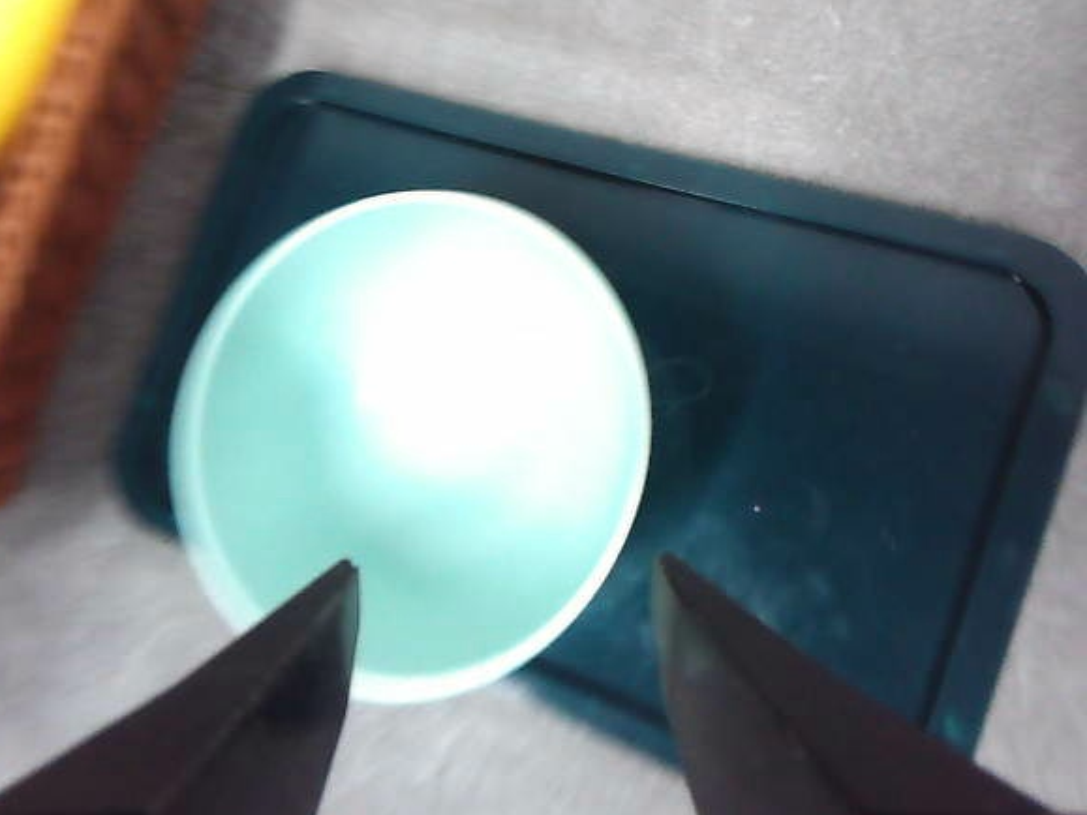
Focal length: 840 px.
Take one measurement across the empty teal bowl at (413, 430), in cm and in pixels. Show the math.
Real size ~ 12.1 cm
Opposite edges: (207, 322), (617, 555)
Size in the image = sqrt((617 - 207)**2 + (555 - 322)**2) = 472 px
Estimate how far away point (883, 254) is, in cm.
23.4
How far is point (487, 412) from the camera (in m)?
0.252
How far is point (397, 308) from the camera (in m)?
0.245
